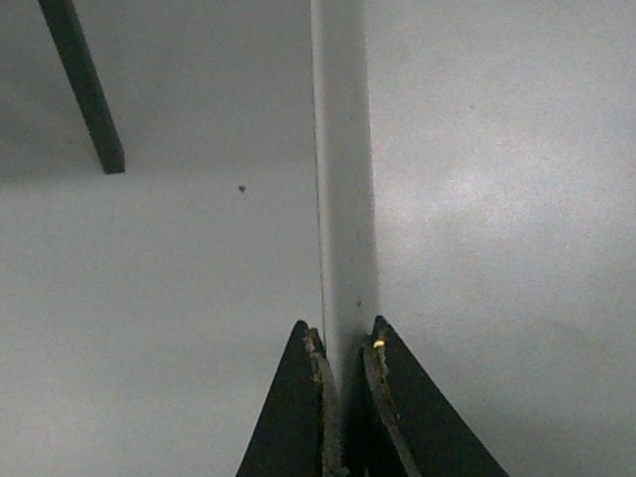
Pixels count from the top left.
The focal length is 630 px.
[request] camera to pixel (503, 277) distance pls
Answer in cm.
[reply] The camera is 11.1 cm from pixel (503, 277).
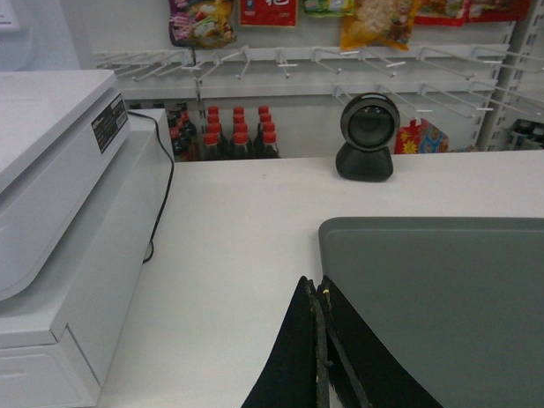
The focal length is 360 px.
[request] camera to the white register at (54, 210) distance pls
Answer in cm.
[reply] The camera is 25.8 cm from the white register at (54, 210).
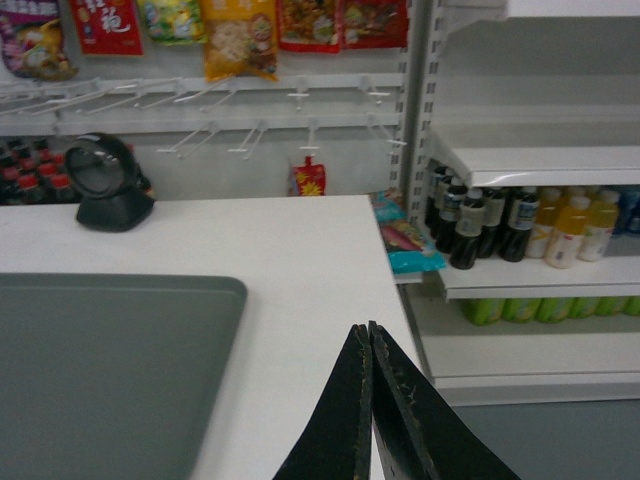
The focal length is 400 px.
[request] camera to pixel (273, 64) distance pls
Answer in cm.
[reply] The camera is 91.1 cm from pixel (273, 64).
